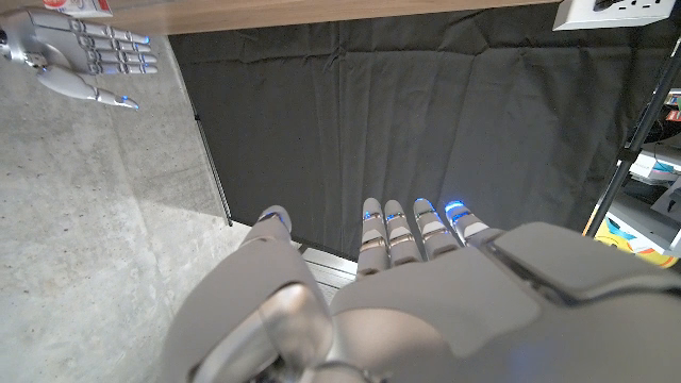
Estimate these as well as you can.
Does the point at [592, 149] or the point at [62, 79] sit farther from the camera? Answer: The point at [592, 149] is further.
Does the point at [444, 92] or the point at [99, 314] sit farther from the camera? Answer: The point at [99, 314] is further.
Does the point at [160, 48] or the point at [361, 27] sit farther from the camera? Answer: The point at [160, 48] is further.
How far away from the viewer does the point at [453, 167] sit? I need it in meters. Answer: Maybe 0.768 m.
Please give distance of the point at [160, 48] from the point at [361, 27]. I need it in meters. Answer: About 0.906 m, straight-line.
In the actual world, the point at [62, 79] is how far from the point at [444, 92]? I need it in meters. Answer: roughly 0.850 m
I'd like to know the distance between the point at [99, 314] and the point at [453, 167]. I need it in meters. Answer: 1.445 m
